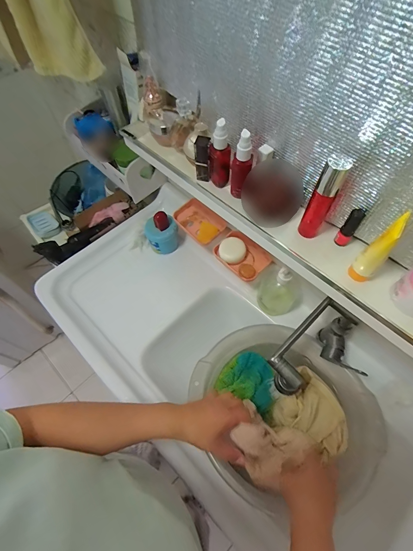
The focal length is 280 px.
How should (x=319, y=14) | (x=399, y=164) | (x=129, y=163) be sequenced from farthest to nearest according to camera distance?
(x=129, y=163)
(x=399, y=164)
(x=319, y=14)

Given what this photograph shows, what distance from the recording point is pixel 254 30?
0.346 m

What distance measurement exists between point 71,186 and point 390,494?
44.18 inches

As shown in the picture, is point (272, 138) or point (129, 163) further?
point (129, 163)

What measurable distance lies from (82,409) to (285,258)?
1.361 ft

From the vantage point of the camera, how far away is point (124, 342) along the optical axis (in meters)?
0.823

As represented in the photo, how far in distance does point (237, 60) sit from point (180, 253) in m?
0.480

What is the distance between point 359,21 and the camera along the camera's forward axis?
278 millimetres

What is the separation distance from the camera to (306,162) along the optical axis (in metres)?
0.428

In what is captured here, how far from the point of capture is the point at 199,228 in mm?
710

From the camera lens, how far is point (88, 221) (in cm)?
80.7

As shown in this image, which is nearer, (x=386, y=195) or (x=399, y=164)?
(x=399, y=164)

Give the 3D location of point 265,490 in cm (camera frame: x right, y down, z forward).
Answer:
(10.6, 38.3, 50.1)

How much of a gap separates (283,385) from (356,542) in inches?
12.39

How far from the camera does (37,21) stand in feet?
1.729

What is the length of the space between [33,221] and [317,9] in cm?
95.3

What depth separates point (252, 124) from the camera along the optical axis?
44.2 cm

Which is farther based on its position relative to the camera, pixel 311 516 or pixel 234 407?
pixel 234 407

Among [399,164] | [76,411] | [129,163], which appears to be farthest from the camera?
[129,163]

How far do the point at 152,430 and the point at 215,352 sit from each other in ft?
0.780

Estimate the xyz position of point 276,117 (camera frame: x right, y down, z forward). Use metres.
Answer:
(0.101, -0.229, 0.406)

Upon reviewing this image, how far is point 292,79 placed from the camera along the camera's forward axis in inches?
13.87

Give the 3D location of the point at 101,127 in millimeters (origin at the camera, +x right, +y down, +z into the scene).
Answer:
(-293, -413, 785)
